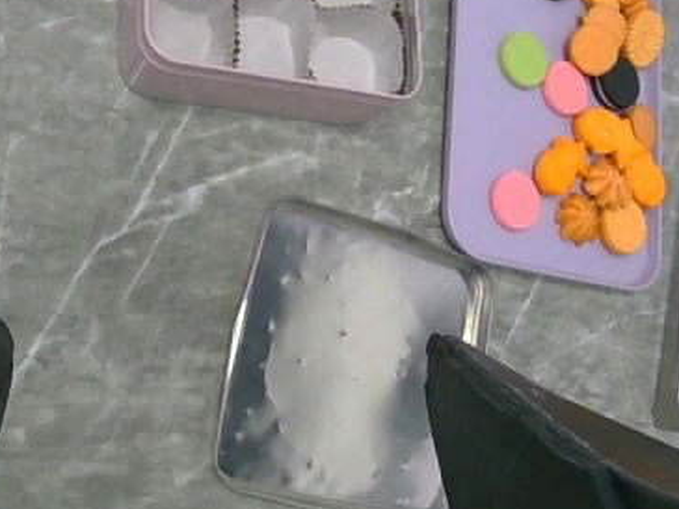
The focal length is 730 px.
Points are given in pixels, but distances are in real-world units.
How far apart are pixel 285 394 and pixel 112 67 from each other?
0.228 metres

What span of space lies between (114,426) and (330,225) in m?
0.190

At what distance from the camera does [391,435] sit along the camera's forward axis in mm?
495

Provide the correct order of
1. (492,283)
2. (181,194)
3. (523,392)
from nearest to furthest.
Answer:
(523,392) < (181,194) < (492,283)

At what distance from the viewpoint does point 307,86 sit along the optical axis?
1.420 feet

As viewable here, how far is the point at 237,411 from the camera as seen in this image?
0.440 metres

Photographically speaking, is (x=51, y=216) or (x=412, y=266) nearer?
(x=51, y=216)

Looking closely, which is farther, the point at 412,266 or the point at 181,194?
the point at 412,266

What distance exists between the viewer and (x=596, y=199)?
60.8cm

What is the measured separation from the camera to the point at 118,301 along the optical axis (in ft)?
1.350

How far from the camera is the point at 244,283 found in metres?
0.454

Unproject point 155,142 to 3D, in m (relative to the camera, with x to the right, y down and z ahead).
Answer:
(-0.112, -0.069, 0.435)

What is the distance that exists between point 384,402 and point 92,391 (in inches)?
7.70

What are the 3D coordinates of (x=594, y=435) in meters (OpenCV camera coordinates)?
(0.032, 0.023, 0.096)

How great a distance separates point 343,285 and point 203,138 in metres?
0.133

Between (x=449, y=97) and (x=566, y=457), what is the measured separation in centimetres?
48.7

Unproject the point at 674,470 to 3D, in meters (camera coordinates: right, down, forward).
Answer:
(0.036, 0.024, 0.085)

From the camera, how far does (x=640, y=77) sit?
0.667 m

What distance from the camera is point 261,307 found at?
1.499 feet

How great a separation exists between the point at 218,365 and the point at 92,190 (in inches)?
5.08

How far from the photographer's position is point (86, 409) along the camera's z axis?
39.5 cm

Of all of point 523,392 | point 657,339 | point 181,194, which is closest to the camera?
point 523,392

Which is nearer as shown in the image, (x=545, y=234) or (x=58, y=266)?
(x=58, y=266)
